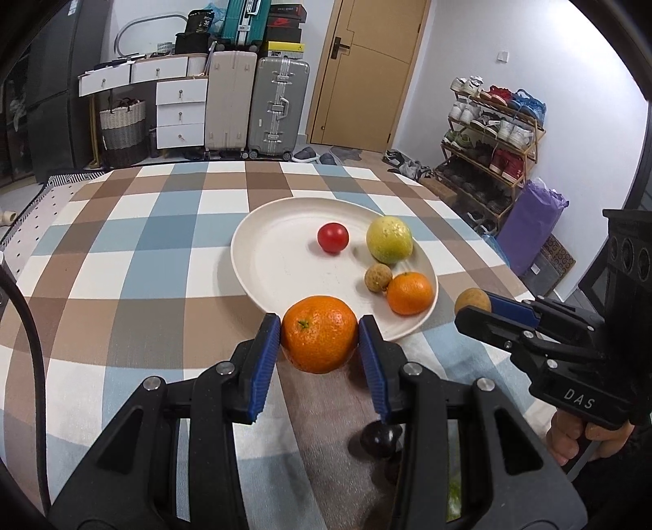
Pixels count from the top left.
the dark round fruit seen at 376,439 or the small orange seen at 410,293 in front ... the dark round fruit
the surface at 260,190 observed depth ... 355mm
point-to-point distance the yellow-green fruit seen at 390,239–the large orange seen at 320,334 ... 157mm
